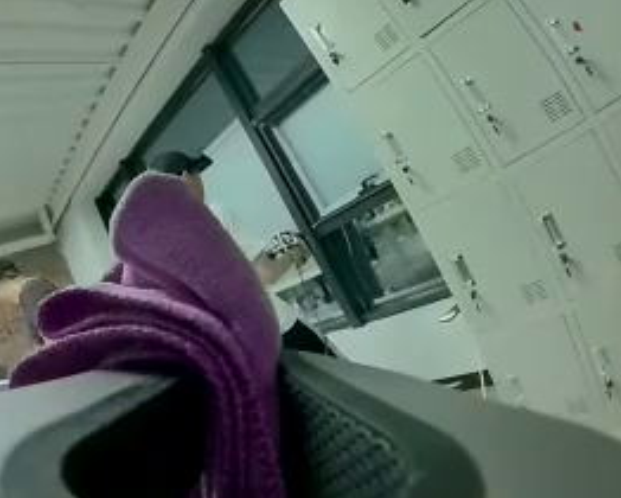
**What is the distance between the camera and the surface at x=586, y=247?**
940mm, roughly.

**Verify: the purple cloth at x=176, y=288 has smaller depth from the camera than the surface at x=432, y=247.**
Yes

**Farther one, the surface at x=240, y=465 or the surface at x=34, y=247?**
It's the surface at x=34, y=247.

